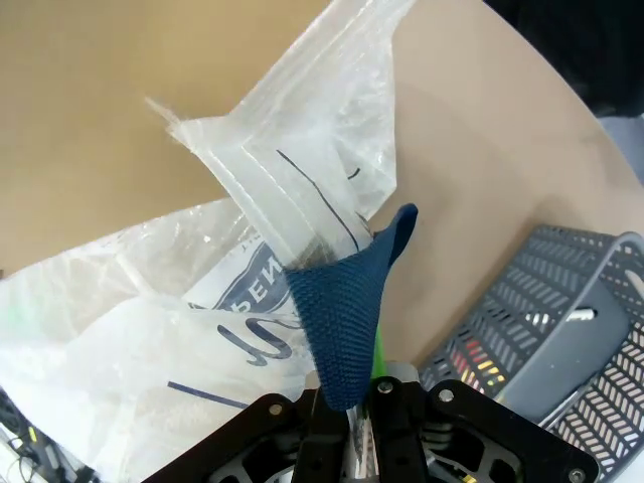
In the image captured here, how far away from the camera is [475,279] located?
0.319 m

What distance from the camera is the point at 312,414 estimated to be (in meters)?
0.094

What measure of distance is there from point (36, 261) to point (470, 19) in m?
0.535

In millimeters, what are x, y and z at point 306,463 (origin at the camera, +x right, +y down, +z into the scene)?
(-4, 50, 75)

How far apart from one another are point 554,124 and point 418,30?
157 mm

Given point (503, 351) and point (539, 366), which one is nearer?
point (503, 351)

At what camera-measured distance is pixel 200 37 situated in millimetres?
285

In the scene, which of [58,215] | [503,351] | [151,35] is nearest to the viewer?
[503,351]

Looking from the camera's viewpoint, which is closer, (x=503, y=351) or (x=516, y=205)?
(x=503, y=351)

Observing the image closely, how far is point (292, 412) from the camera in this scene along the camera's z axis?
0.097m

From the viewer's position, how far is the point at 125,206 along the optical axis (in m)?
0.320

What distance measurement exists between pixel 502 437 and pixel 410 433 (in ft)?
0.079

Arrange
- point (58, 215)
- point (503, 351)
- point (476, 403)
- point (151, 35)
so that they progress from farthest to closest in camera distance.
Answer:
point (58, 215), point (151, 35), point (503, 351), point (476, 403)

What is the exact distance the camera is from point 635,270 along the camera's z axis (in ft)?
0.703

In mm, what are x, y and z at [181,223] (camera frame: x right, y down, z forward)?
(-125, -23, 305)

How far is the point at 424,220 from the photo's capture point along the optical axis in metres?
0.311

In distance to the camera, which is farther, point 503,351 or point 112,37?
point 112,37

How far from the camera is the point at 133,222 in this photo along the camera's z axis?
12.71 inches

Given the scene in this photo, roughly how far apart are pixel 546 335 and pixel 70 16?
1.779 feet

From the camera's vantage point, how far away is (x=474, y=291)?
1.053ft

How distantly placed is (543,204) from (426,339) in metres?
0.173

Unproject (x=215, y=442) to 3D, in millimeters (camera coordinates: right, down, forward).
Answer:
(-28, 50, 83)

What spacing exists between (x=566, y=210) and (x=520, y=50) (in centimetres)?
16.1
